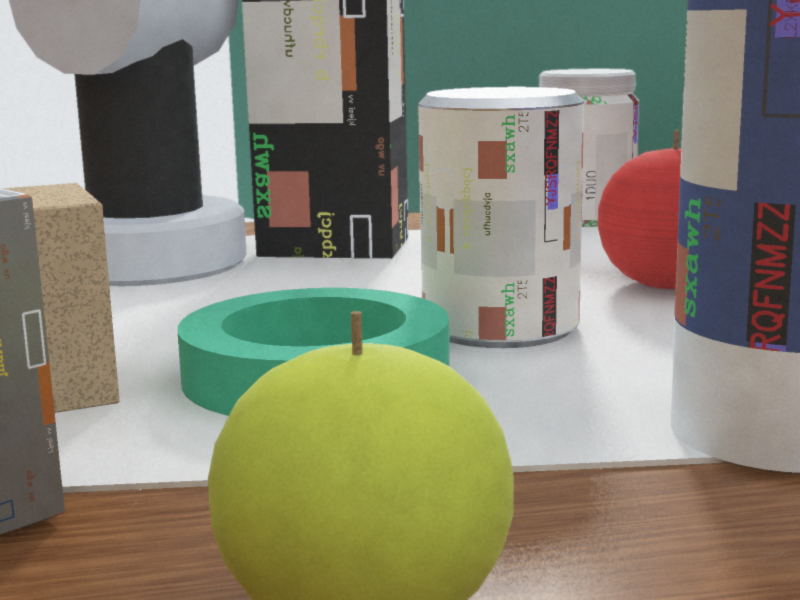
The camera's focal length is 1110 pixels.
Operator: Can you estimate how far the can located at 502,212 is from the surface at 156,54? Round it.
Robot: 25 centimetres
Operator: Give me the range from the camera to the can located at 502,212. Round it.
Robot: 47 centimetres
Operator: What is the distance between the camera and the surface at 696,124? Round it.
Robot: 35 centimetres
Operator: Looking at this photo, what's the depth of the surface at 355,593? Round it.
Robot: 24 centimetres
